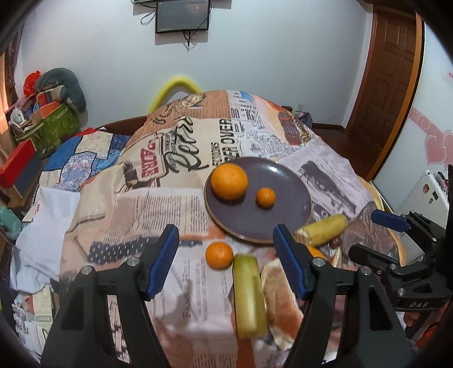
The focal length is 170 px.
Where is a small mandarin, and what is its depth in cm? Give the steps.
Location: (265, 197)
Edge pixels: (266, 187), (266, 209)
Size in the image = 209 - 187 = 22 px
True size ~ 3.7 cm
Distance = focal length * true size / size in the image = 170 * 3.7 / 22 = 28.6 cm
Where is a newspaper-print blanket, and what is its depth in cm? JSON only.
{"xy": [181, 158], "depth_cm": 39.4}
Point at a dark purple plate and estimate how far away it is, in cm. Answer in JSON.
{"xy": [289, 195], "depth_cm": 31.5}
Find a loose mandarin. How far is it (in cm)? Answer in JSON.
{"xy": [219, 255], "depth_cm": 20.3}
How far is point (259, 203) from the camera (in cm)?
29.2
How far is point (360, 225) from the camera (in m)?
0.279
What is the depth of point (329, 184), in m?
0.351
